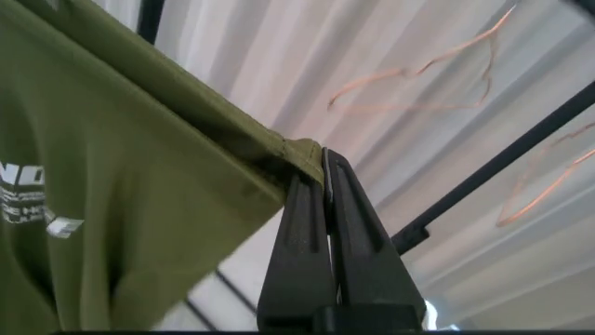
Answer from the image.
Work out how far the point at (442, 149) is from the point at (548, 204). [cm]
Roughly 39.2 cm in a straight line.

What is the true 3D distance from the point at (463, 263) to the point at (288, 26) in cm?
Best guess: 126.2 cm.

Is the point at (463, 263) or the point at (548, 204) the nearer one?
The point at (548, 204), by the look of it.

